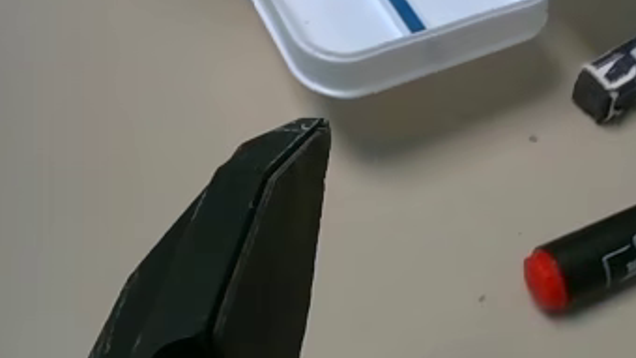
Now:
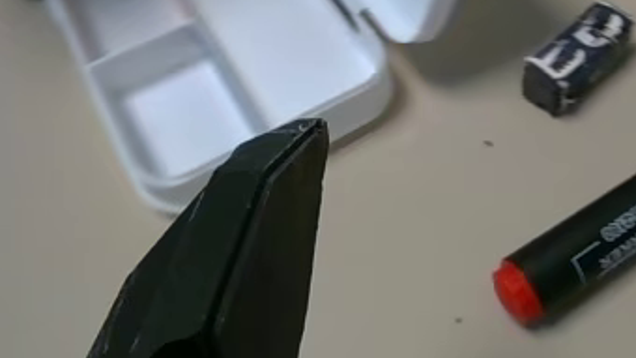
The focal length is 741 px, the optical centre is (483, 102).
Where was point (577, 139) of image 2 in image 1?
[618, 150]
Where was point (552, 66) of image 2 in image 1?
[606, 76]
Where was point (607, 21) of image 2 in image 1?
out of view
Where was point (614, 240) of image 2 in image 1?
out of view
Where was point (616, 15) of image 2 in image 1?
out of view
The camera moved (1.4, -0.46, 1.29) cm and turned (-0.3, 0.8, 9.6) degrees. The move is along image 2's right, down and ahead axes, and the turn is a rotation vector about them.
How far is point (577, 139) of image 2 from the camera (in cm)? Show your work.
Same point in image 1: (618, 150)
Lens distortion: small
With the camera's turn undone = (618, 150) rotated by (0.3, -0.8, -9.6) degrees = (613, 124)
Parallax in x = 613 − 577 = 36 px
Pixels from centre = 613 − 483 = 130 px
Depth = (focal length × move right − pixels from centre × move ahead) ÷ parallax = (741 × 1.4 − 130 × 1.29) ÷ 36 = (1037.4 − 167.7) ÷ 36 = 869.7 ÷ 36 = 24.2 cm
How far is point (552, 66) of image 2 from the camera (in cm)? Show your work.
Same point in image 1: (606, 76)
Lens distortion: small
With the camera's turn undone = (606, 76) rotated by (0.3, -0.8, -9.6) degrees = (589, 53)
Parallax in x = 589 − 552 = 37 px
Pixels from centre = 589 − 483 = 106 px
Depth = (focal length × move right − pixels from centre × move ahead) ÷ parallax = (741 × 1.4 − 106 × 1.29) ÷ 37 = (1037.4 − 136.74) ÷ 37 = 900.66 ÷ 37 = 24.3 cm
